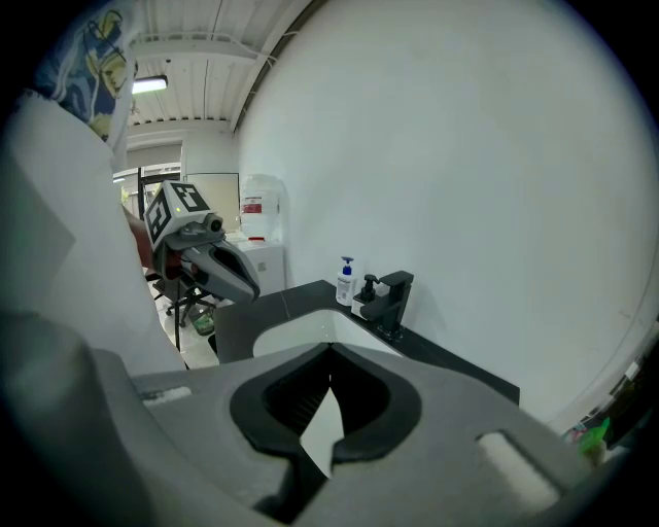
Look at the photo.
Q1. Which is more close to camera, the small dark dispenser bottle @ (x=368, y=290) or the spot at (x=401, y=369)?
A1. The spot at (x=401, y=369) is nearer the lens.

